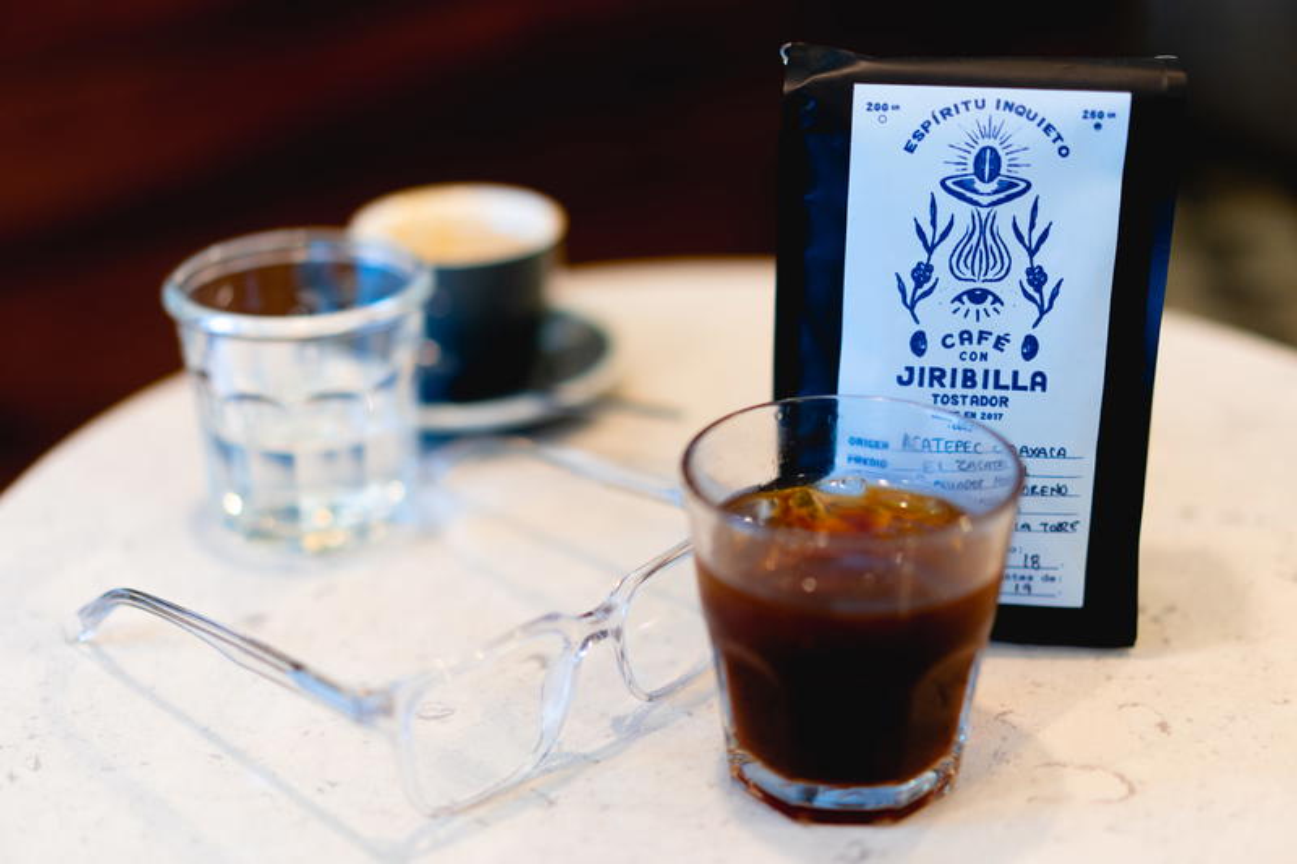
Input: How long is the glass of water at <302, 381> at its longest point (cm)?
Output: 9.1
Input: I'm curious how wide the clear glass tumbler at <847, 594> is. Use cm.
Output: 6.4
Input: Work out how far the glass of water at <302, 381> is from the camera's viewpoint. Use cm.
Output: 61.6
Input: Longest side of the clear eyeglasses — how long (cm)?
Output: 14.6
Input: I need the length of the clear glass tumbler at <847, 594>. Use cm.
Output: 9.2
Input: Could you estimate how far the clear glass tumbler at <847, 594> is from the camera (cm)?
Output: 45.3
